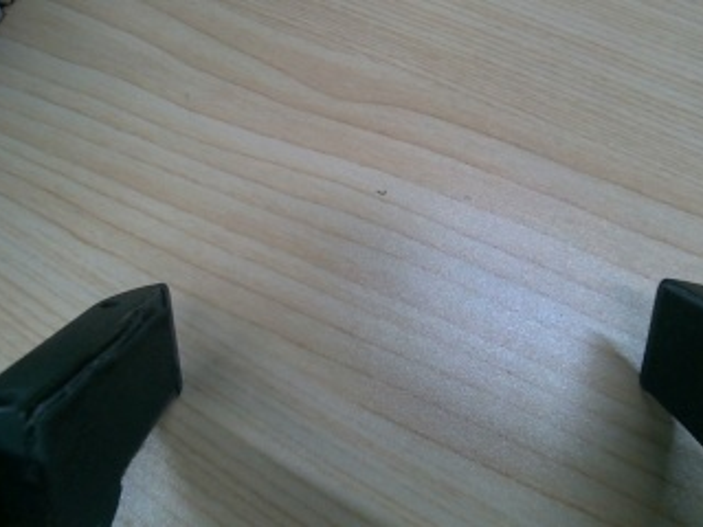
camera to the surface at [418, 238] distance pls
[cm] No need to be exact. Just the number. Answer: 11
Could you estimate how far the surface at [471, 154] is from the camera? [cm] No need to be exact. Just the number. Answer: 12
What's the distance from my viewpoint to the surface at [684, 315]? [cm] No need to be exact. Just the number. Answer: 7
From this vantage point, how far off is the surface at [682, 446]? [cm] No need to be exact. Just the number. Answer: 9
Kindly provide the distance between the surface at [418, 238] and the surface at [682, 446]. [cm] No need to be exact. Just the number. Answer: 7
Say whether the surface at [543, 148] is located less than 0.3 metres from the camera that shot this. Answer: yes
